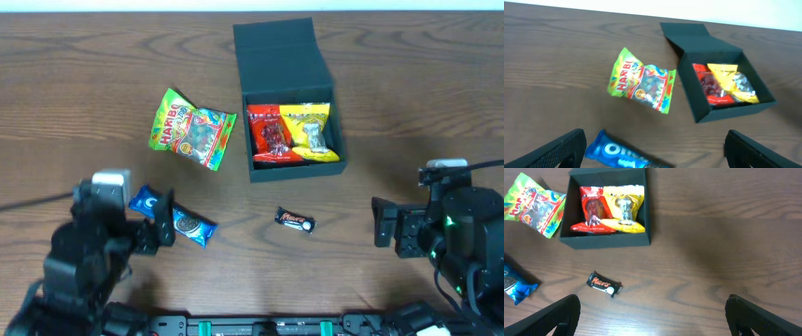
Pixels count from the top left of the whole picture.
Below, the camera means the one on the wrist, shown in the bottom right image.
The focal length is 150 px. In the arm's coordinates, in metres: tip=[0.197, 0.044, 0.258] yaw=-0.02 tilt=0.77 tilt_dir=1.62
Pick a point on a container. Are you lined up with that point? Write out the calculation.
Container: at (604, 240)
Where the gripper would land, going straight down: (660, 304)
Offset right in the image ≈ -0.125 m
Offset up in the image ≈ 0.141 m
Image right, in the arm's axes = (cos(yaw), sin(yaw)) = (cos(-0.02), sin(-0.02)) = (1.000, -0.020)
Image up, in the arm's axes = (-sin(yaw), cos(yaw)) = (0.020, 1.000)
Move = offset right * image right + offset up * image up = -0.125 * (1.000, -0.020) + 0.141 * (0.020, 1.000) = (-0.122, 0.143) m
Target = tip + move = (0.197, 0.044) + (-0.122, 0.143) = (0.075, 0.187) m
Length of the move = sqrt((-0.122)^2 + 0.143^2) = 0.188 m
Lined up (within 0.02 m)? 0.188 >= 0.02, so no
